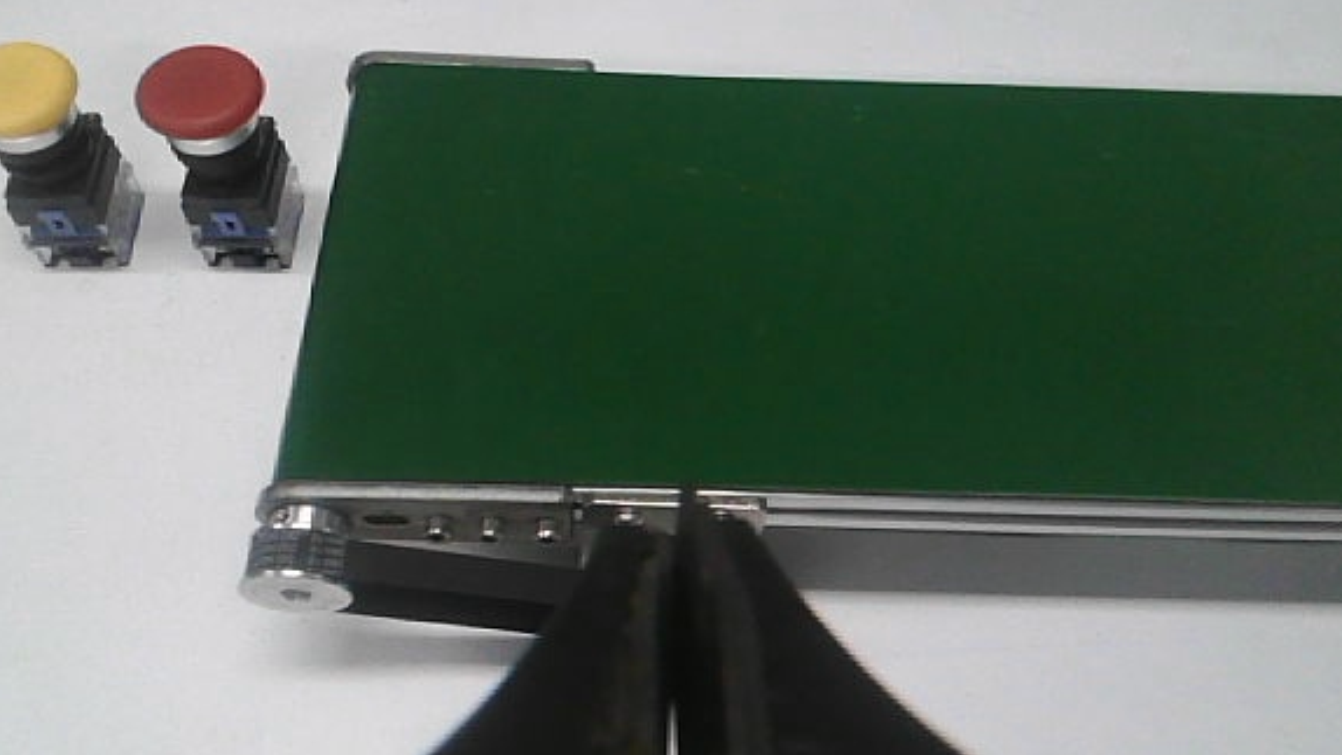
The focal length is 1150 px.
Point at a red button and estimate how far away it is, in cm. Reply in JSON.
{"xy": [202, 92], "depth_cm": 36.1}
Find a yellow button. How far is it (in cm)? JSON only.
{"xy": [15, 92], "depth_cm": 35.8}
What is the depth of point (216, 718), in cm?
33.5
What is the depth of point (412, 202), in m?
0.351
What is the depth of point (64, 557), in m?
0.356
